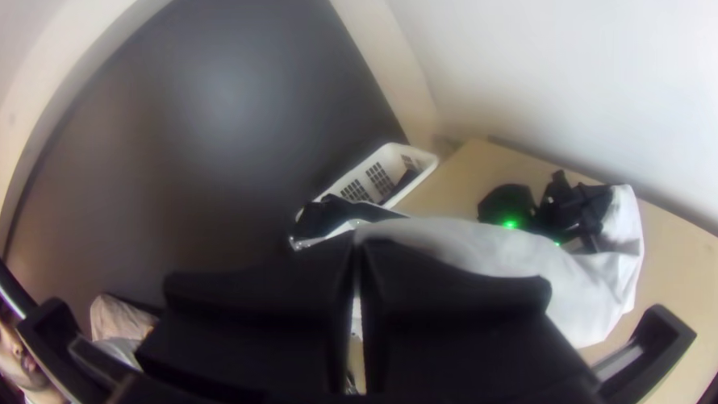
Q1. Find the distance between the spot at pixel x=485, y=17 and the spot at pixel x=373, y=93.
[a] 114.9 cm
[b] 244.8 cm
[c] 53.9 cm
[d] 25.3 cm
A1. [a]

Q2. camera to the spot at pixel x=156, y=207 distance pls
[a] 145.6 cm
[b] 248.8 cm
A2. [a]

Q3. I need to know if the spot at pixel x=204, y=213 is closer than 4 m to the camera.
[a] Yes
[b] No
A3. [a]

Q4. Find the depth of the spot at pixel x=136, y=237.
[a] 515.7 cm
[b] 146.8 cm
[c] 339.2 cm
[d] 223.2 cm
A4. [b]

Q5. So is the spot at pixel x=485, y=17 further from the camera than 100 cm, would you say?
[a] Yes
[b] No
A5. [b]

